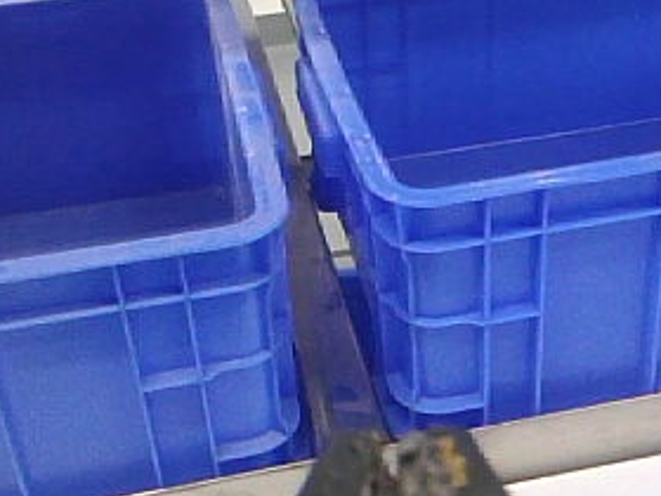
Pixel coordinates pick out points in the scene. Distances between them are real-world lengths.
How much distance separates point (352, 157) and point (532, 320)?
122mm

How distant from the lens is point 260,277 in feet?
1.766

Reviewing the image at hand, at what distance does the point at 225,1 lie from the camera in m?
0.741

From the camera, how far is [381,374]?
64.1cm

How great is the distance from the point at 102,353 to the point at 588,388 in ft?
0.841

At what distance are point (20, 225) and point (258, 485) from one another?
0.325m

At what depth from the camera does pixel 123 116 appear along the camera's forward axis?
81.6cm

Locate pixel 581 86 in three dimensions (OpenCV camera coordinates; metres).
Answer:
(0.187, -0.121, 0.854)

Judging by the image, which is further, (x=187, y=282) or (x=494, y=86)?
(x=494, y=86)

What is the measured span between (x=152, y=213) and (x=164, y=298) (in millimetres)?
302

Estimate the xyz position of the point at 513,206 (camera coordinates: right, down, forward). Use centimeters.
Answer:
(8.6, -1.9, 53.8)

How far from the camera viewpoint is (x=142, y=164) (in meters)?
0.836

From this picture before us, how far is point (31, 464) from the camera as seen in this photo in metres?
0.579

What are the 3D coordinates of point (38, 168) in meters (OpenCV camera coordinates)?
(-0.204, -0.056, 0.826)

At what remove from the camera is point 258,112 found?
611 mm

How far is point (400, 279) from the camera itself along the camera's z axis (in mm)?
567

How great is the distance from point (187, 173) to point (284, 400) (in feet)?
0.938

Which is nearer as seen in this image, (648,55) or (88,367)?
(88,367)

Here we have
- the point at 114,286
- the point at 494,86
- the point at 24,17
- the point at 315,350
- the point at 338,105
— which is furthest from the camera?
the point at 494,86

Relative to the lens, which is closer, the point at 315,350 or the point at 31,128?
the point at 315,350

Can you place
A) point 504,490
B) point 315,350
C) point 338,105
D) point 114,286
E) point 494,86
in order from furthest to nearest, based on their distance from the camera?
point 494,86, point 315,350, point 338,105, point 114,286, point 504,490

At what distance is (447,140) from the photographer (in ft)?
2.807

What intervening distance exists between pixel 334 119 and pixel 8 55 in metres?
0.280
